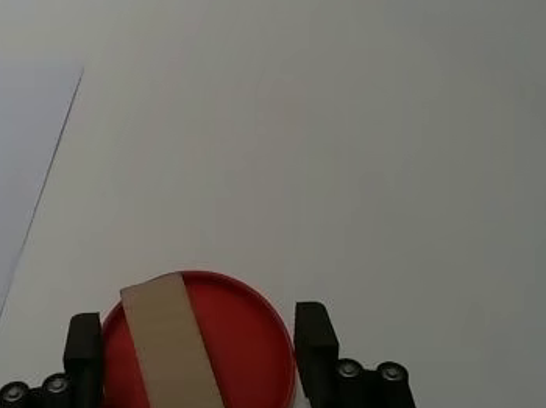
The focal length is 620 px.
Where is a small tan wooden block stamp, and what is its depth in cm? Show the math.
Pixel: (172, 365)
Edge pixels: (142, 378), (209, 360)
Size in the image = sqrt((209 - 142)^2 + (378 - 360)^2) = 69 px
Actual size: about 1.9 cm
Distance from the camera = focal length * actual size / size in the image = 620 * 1.9 / 69 = 17.1 cm
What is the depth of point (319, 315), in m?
0.173
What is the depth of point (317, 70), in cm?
28.4
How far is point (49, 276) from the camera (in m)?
0.223
